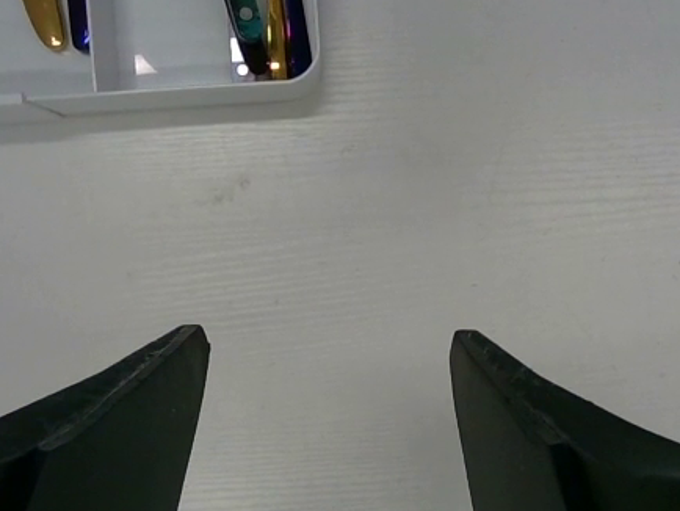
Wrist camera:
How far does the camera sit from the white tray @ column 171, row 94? Roughly 28.9cm.
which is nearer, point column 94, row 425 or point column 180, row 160 Point column 94, row 425.
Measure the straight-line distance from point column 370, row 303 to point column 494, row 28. Roughly 15.3cm.
